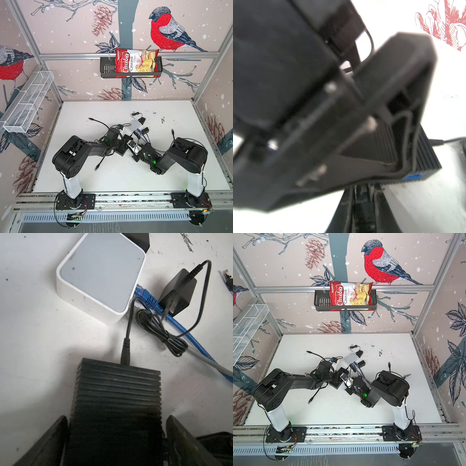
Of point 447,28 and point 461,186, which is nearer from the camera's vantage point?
point 461,186

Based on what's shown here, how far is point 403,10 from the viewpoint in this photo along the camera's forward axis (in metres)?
0.45

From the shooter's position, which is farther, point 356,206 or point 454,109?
point 454,109

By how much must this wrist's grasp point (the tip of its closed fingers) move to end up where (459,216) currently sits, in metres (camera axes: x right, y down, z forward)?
(0.083, 0.030, 0.007)

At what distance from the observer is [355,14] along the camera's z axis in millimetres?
59

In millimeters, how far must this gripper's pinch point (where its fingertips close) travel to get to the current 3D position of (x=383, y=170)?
32

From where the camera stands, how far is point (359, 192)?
8.6 cm

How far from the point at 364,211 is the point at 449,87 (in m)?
0.24

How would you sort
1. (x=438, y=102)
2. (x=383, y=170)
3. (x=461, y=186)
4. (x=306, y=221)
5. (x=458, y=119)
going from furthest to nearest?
(x=438, y=102)
(x=458, y=119)
(x=461, y=186)
(x=306, y=221)
(x=383, y=170)

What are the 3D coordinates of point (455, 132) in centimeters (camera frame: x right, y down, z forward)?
(11.2, 1.6, 12.8)

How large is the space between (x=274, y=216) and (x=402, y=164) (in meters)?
0.09

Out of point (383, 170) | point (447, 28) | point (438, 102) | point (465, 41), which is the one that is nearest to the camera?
point (383, 170)

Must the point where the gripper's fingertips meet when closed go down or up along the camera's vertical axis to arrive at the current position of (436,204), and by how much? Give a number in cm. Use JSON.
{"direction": "down", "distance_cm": 2.1}

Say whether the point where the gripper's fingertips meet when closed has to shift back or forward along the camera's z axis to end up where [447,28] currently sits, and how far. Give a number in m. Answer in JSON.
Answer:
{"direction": "forward", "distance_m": 0.280}

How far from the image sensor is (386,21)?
378 mm

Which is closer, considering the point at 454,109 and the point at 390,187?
the point at 390,187

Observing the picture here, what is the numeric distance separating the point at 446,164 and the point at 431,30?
45.8 centimetres

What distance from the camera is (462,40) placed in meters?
0.35

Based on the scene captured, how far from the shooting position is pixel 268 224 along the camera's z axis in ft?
0.30

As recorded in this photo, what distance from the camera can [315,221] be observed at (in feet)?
0.30

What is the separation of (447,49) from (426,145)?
0.35 m

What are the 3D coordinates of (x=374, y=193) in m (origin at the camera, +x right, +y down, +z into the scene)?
(0.016, 0.046, 0.084)

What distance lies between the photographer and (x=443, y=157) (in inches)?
5.24

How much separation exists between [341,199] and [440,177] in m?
0.10

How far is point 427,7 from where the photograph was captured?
0.40 meters

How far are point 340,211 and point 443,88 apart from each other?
0.799ft

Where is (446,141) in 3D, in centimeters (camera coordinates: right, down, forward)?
(11.2, 2.7, 13.9)
